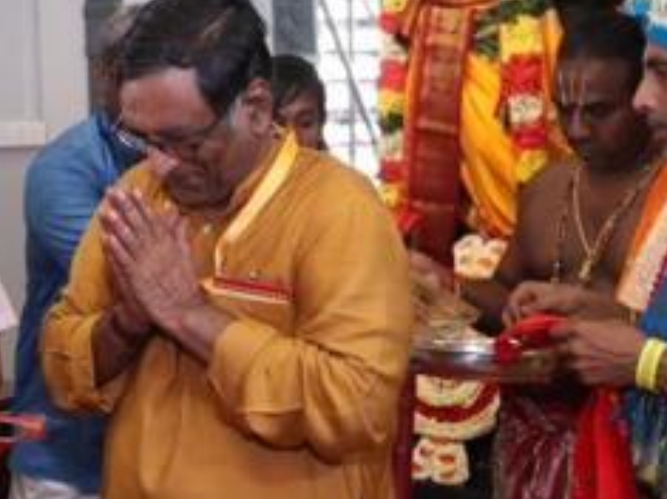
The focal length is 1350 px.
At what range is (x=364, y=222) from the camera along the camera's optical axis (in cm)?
213

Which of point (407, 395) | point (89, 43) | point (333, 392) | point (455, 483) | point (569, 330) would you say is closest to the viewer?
point (333, 392)

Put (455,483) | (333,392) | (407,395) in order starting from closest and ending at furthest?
(333,392)
(407,395)
(455,483)

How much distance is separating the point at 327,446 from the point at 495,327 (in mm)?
1350

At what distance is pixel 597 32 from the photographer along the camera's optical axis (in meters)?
3.12

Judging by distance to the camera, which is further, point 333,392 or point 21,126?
point 21,126

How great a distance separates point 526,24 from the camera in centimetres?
435

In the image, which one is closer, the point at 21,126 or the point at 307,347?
the point at 307,347

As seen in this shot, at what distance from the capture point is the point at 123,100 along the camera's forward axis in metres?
2.12

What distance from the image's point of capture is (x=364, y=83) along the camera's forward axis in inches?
405

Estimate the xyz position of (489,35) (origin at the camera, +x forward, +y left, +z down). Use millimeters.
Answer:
(4505, -499, -698)

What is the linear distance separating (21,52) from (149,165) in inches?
147

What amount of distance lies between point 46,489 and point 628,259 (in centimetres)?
131

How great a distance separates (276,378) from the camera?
1.99 meters

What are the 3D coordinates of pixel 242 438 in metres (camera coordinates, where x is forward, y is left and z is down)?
(2.13, 0.14, 0.30)

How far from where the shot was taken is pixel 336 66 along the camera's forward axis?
33.3ft

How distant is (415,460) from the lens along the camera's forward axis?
4287 millimetres

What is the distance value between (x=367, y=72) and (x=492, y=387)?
20.5ft

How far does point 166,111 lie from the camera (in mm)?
2104

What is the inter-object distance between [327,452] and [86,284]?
602mm

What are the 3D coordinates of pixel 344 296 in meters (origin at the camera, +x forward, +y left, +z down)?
(2.07, -0.02, 0.07)

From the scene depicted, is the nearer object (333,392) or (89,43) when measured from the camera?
(333,392)

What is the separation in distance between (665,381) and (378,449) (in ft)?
1.61
